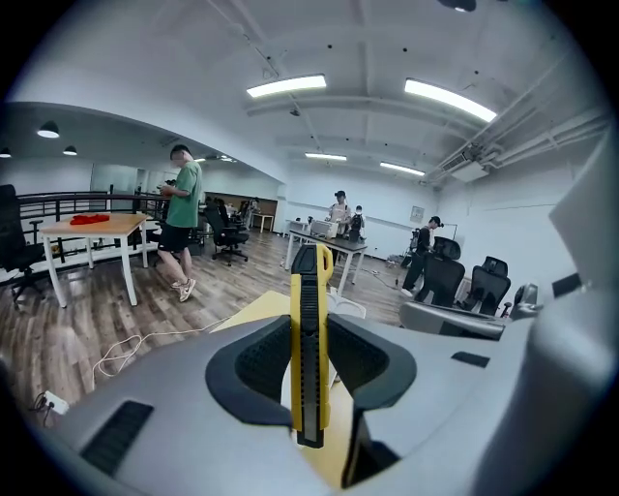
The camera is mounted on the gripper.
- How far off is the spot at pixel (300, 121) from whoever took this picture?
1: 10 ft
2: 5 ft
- 1: 10 ft
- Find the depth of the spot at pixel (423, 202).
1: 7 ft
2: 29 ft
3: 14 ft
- 3: 14 ft
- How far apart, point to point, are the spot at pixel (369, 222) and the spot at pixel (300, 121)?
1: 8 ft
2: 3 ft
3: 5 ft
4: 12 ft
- 4: 12 ft
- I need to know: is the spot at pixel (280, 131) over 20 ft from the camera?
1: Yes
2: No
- 2: No
